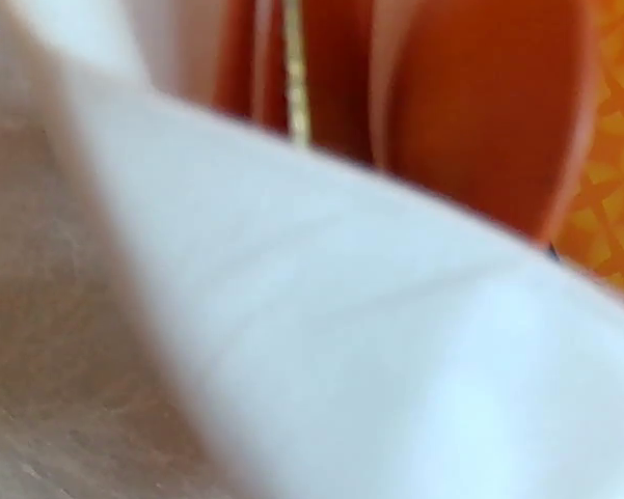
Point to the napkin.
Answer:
(389, 341)

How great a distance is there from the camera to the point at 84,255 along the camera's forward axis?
11.59 inches

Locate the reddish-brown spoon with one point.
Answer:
(491,81)

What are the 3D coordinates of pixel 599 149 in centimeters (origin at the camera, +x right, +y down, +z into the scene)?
(29.3, -10.3, 67.1)

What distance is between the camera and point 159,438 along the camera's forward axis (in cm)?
28.2

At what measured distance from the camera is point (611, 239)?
2.197ft

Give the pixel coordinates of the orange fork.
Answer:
[244, 40]

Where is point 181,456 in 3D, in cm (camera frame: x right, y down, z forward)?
(-5.7, 8.8, 28.5)

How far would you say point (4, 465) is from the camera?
22.7cm

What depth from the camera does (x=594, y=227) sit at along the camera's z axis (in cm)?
68.1

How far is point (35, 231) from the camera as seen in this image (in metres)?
0.281

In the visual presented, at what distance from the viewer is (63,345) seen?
0.269m

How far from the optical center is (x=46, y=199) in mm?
290
